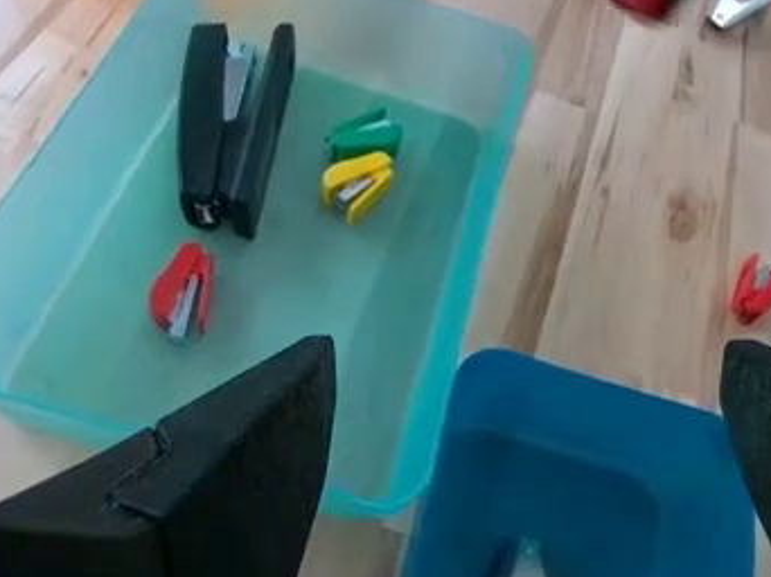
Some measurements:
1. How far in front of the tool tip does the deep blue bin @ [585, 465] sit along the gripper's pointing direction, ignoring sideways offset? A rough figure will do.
approx. 8 inches
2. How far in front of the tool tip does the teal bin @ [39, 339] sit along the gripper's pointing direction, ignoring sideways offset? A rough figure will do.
approx. 8 inches
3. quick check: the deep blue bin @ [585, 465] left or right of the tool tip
right
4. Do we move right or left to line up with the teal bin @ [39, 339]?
left
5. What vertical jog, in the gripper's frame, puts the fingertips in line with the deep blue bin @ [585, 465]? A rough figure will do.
6 inches down
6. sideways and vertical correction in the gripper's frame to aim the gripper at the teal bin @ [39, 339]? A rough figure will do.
8 inches left, 3 inches down
